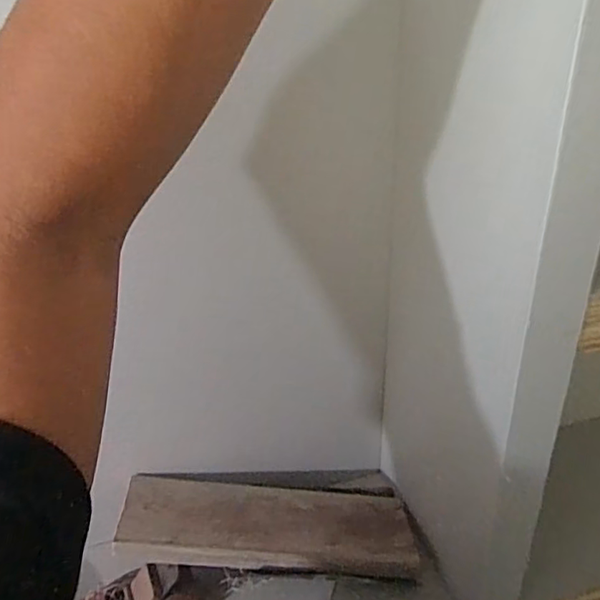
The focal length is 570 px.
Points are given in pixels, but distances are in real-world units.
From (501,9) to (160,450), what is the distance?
41.6 centimetres

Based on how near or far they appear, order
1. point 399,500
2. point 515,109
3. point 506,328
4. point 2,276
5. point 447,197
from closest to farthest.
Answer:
point 2,276, point 515,109, point 506,328, point 447,197, point 399,500

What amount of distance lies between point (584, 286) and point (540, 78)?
0.113 metres

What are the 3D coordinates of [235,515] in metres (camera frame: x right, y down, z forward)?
(-0.053, 0.178, 0.467)

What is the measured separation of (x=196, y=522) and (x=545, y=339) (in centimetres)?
30.1

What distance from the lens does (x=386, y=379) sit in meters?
0.530

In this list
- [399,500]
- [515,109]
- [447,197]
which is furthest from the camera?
[399,500]

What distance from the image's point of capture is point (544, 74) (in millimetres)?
266

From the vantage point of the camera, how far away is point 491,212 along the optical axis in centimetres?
32.3

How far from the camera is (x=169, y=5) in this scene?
18.8cm

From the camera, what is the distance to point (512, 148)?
0.978 ft

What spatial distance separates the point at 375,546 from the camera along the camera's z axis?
464mm

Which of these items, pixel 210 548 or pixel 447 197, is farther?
pixel 210 548

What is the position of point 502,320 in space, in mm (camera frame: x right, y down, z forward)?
(117, 12, 329)

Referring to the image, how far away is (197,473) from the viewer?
508 millimetres

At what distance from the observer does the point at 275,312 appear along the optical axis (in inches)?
19.34

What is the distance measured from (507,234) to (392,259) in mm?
162

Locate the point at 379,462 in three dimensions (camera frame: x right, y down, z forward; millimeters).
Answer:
(81, 164, 574)

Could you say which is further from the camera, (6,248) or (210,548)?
(210,548)

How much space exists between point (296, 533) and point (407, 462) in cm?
12.3

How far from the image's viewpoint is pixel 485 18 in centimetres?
30.2

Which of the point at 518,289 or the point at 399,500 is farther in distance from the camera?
the point at 399,500
